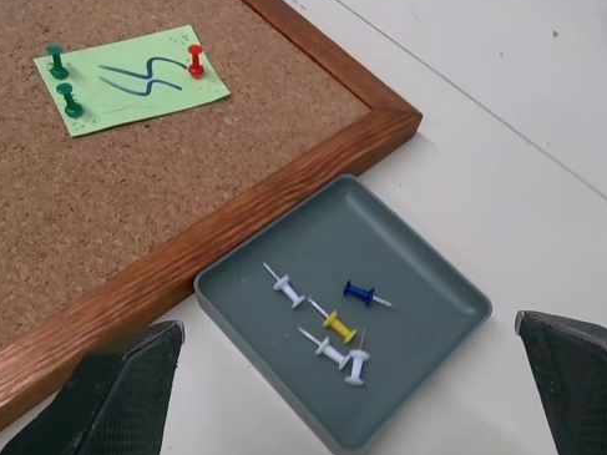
the grey tray at 413,269 grip opening ... 9.0 cm.
the green note at 130,80 z-depth ... 22.8 cm.
depth reading for the grey tray at 413,269 ... 21.7 cm.
